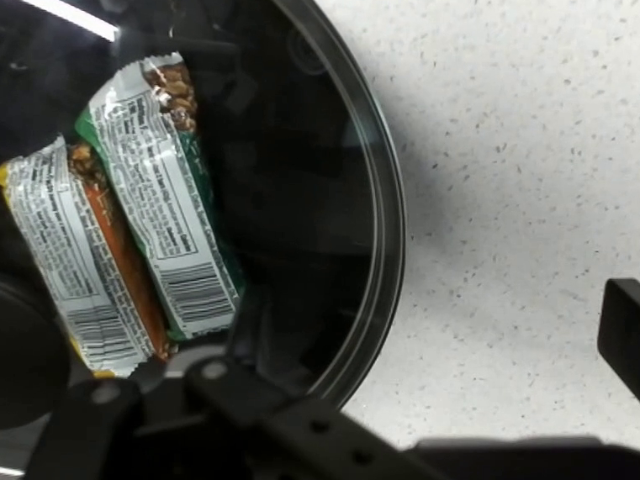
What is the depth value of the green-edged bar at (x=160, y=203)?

25.4 cm.

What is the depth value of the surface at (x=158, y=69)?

24.5 cm.

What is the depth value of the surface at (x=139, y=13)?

24.4 cm.

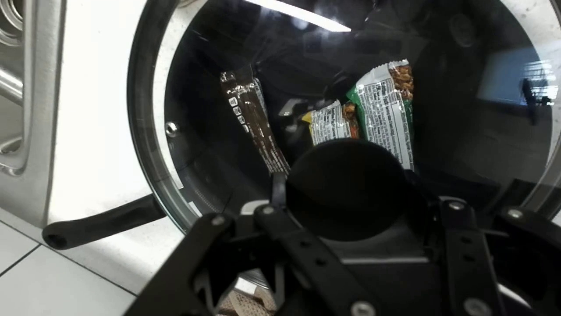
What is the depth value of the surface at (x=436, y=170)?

27.7 cm.

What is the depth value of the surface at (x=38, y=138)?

40.6 cm.

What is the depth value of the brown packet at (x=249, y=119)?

28.1 cm.

